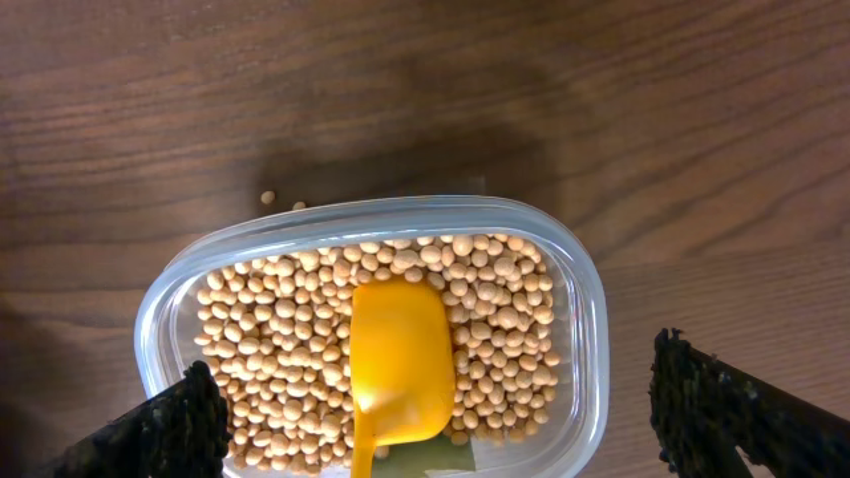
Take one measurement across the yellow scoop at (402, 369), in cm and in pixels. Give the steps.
True size ≈ 6.2 cm
Edge pixels: (401, 278), (403, 442)
Size in pixels = √((403 - 401)² + (442 - 278)²) = 164 px
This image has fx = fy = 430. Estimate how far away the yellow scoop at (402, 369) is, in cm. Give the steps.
Depth = focal length × true size / size in pixels = 430 × 6.2 / 164 = 16.3 cm
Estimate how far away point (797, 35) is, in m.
0.194
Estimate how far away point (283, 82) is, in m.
0.194
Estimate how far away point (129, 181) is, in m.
0.204
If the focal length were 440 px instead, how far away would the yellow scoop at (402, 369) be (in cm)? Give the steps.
Depth = focal length × true size / size in pixels = 440 × 6.2 / 164 = 16.6 cm
